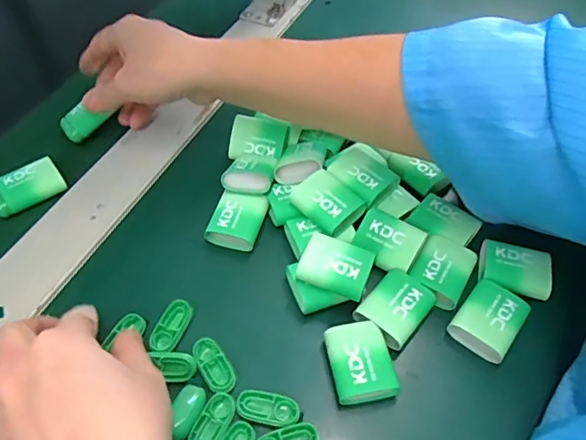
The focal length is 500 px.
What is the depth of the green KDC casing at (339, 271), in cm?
30.6
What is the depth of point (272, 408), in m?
0.271
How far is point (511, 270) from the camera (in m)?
0.322
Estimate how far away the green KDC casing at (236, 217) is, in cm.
35.0
